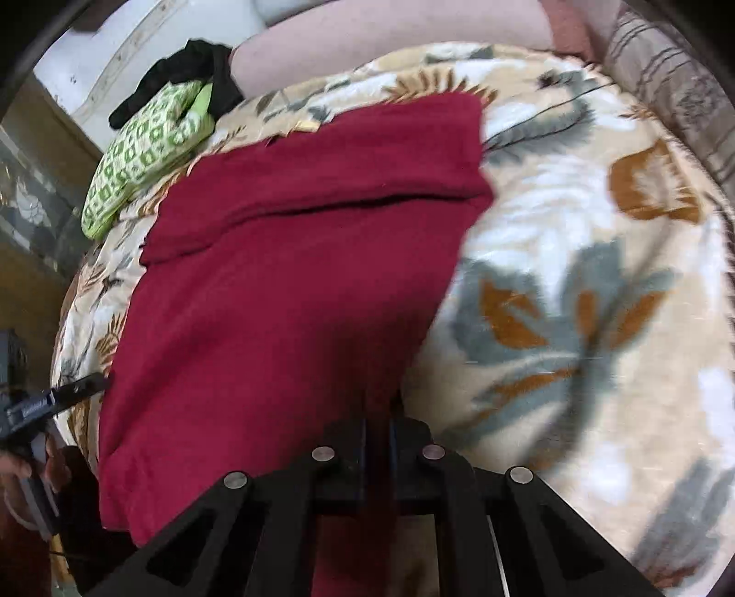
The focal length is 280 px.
- Seen from the camera, which is farther off, the spot at <491, 211> or the spot at <501, 440>?
- The spot at <491, 211>.
- Let me know the depth of the spot at <207, 426>. (in m)
- About 0.146 meters.
- What's the depth to the spot at <563, 357>? (in m)
- About 0.111 meters.
